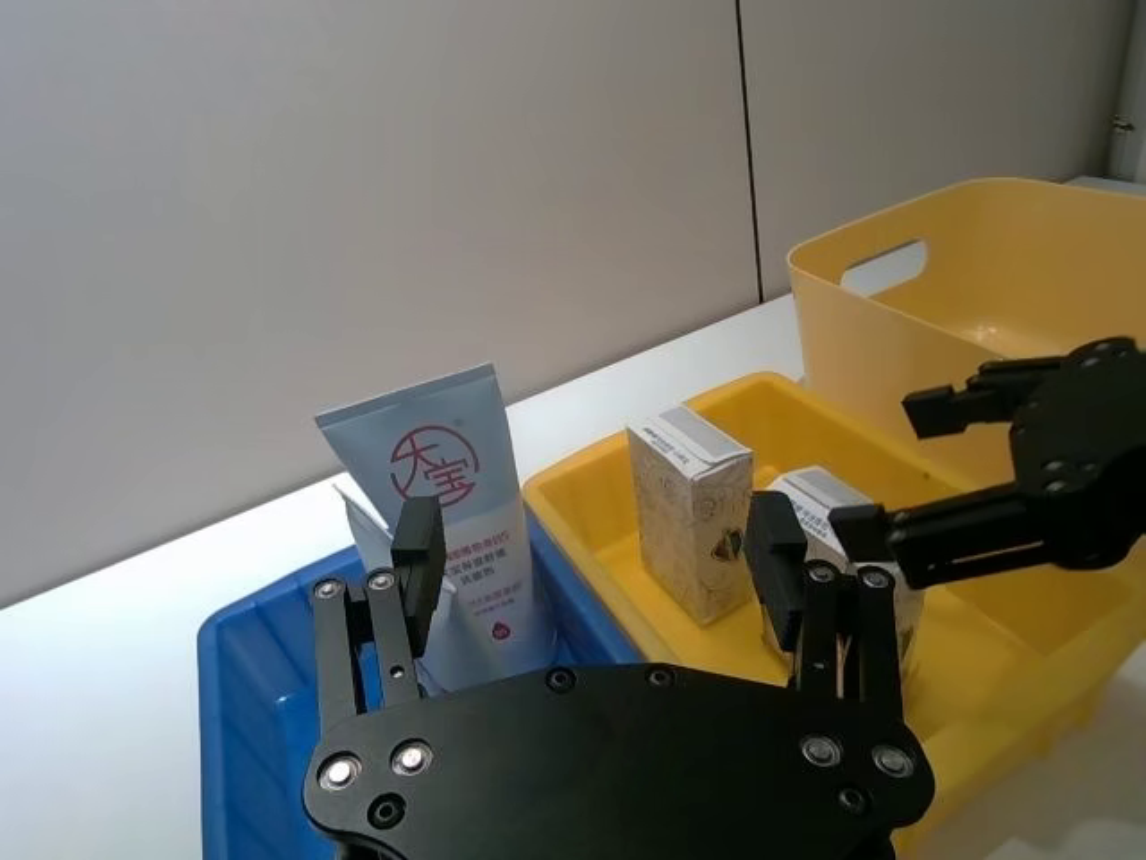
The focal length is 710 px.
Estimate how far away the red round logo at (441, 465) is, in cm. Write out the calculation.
Real size ≈ 3.2 cm
Edges: (393, 455), (477, 473)
Apparent size = sqrt((477 - 393)^2 + (473 - 455)^2) = 86 px
Distance from the camera = focal length * real size / apparent size = 710 * 3.2 / 86 = 26.4 cm
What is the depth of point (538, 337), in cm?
59.2
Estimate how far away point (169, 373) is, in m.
0.47
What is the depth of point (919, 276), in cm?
52.3
